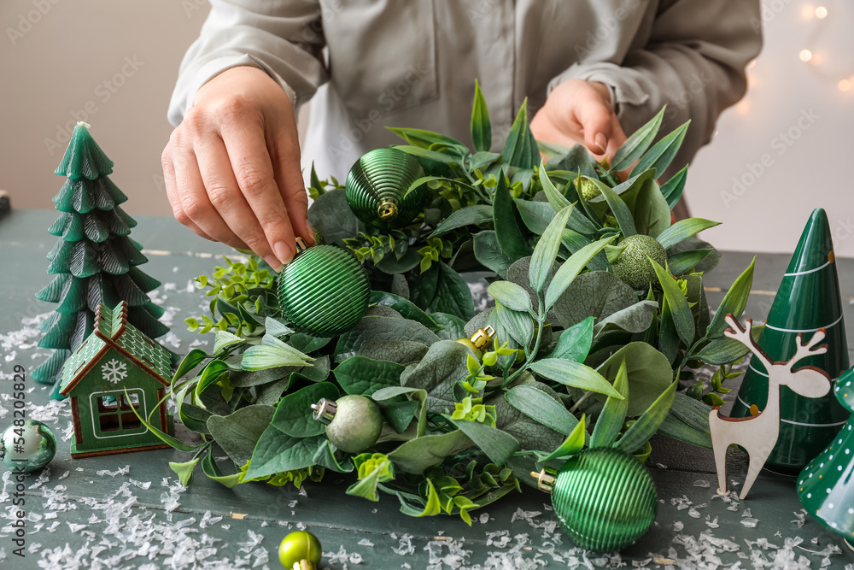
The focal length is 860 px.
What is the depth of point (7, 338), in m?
0.693
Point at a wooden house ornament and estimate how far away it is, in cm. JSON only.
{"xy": [109, 387], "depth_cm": 53.8}
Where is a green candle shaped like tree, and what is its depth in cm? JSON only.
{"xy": [91, 258], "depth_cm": 60.3}
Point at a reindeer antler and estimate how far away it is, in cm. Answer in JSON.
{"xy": [745, 337], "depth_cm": 50.0}
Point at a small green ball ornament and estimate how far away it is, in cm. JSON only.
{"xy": [602, 498], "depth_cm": 46.0}
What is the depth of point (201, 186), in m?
0.583
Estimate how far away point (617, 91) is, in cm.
82.7
